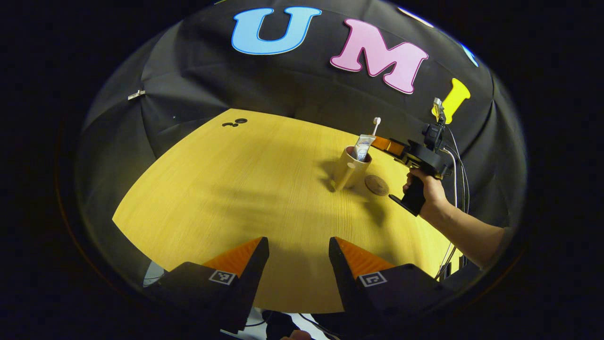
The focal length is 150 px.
> Looking at this photo, would you say the cup located at (351,168) is nearer to the camera than the coaster located at (377,184)?
(A) No (B) Yes
B
> Please report the distance between the lens and the toothpaste located at (364,145).
(A) 313 mm (B) 574 mm
A
> Distance from camera to the spot at pixel (244,239): does it exceed 130 mm?
(A) Yes (B) No
A
> Is the spot at pixel (214,114) further away from the camera than the spot at pixel (322,211)?
(A) Yes (B) No
A
> Along the viewing direction, how far away is the spot at pixel (205,90)?
(A) 1261 mm (B) 481 mm (C) 297 mm (D) 778 mm
B
> Checking: how far is the spot at pixel (384,183) from my camera right now?
(A) 741 mm (B) 2004 mm (C) 450 mm (D) 1218 mm
C
> Give the depth of the spot at pixel (252,138) relative to the camera.
(A) 492 mm (B) 289 mm (C) 837 mm
A
> Q: distance between the spot at pixel (214,114) and the toothpaste located at (364,145)?
(A) 470 mm (B) 685 mm
B
